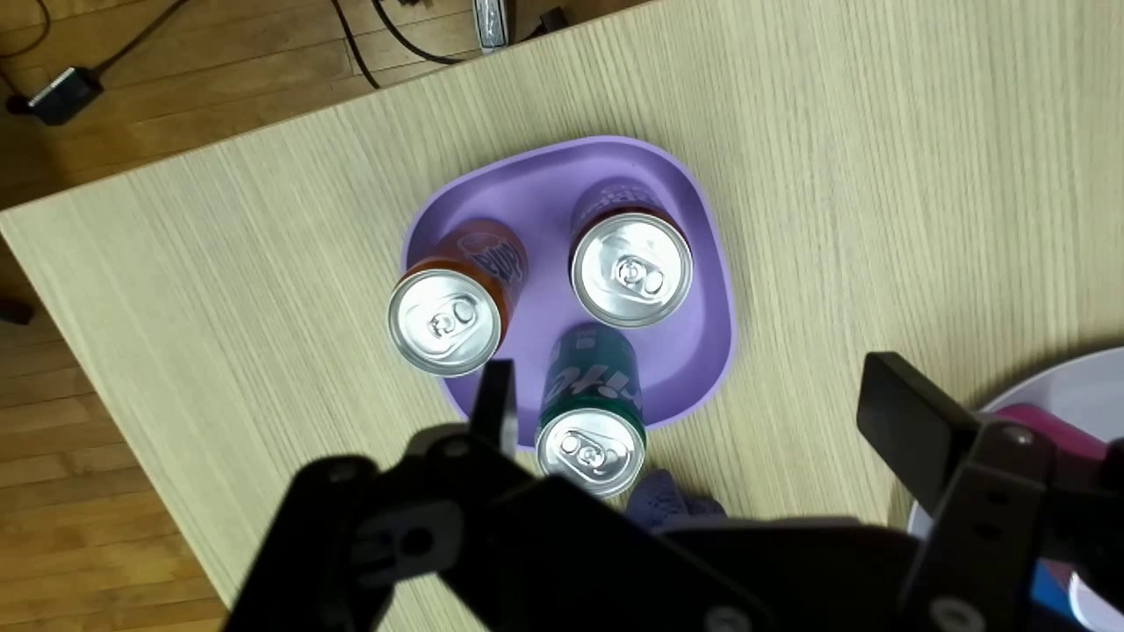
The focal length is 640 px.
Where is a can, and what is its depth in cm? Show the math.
Position in the image: (454, 297)
Edge pixels: (418, 262), (506, 331)
Apparent span = sqrt((506 - 418)^2 + (331 - 262)^2) = 112 px
True span: about 5.1 cm
Depth = focal length * true span / apparent span = 640 * 5.1 / 112 = 29.1 cm
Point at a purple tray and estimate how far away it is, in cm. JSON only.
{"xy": [524, 190], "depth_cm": 38.1}
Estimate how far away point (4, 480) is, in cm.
134.9
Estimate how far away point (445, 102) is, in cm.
36.7
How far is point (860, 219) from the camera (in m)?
0.383
